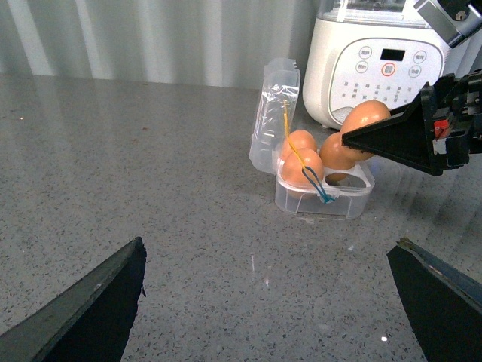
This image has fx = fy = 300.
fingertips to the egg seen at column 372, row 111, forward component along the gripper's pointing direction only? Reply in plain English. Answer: The forward distance from the fingertips along the tool axis to the egg seen at column 372, row 111 is 0.199 m.
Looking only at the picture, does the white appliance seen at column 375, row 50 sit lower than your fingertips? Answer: No.
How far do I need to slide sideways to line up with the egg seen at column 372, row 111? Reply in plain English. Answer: Relative to the jaws, the side-to-side position of the egg seen at column 372, row 111 is 0.114 m to the right.
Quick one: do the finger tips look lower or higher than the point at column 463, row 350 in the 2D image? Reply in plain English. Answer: In the 2D image, the finger tips appear higher than the point at column 463, row 350.
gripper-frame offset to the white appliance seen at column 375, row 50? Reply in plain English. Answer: The three-part move needed to put the fingertips on the white appliance seen at column 375, row 50 is 0.179 m to the right, 0.024 m up and 0.376 m forward.
